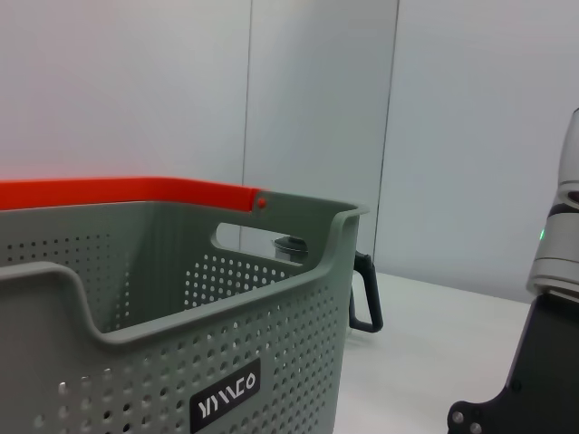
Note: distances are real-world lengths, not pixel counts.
- distance between the spot at (427, 43) and the spot at (141, 170): 0.611 metres.
- the spot at (188, 183) distance to camera: 0.547 metres.
- nearest pick (the spot at (66, 228), the spot at (141, 170)): The spot at (66, 228).
- the spot at (427, 43) camera range: 0.965 metres.
- nearest to cam (the spot at (458, 276)|the spot at (25, 106)): The spot at (25, 106).
- estimated 3D distance, the spot at (66, 228) to the spot at (25, 106): 0.108 metres.
- measured depth of the spot at (455, 71): 0.948 metres.
